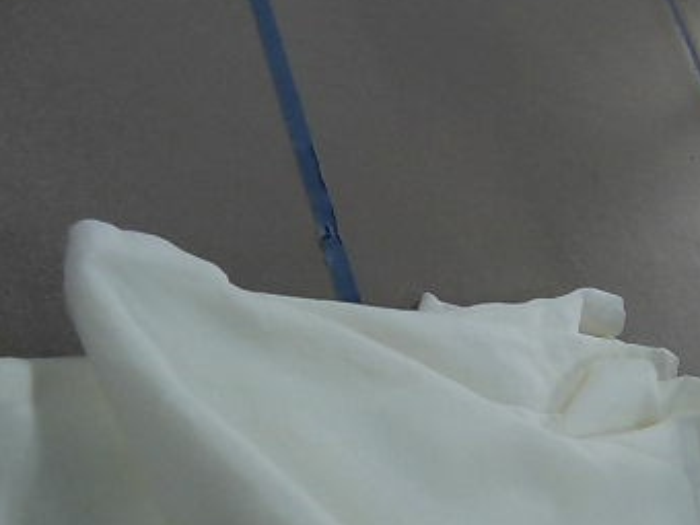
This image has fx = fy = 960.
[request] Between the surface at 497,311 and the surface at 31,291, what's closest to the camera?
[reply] the surface at 31,291
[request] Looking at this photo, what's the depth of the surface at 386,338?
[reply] 0.285 m
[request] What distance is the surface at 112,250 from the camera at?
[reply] 0.228 m
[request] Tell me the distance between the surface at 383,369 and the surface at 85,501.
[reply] 0.090 m
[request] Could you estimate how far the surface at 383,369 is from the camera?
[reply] 0.265 m
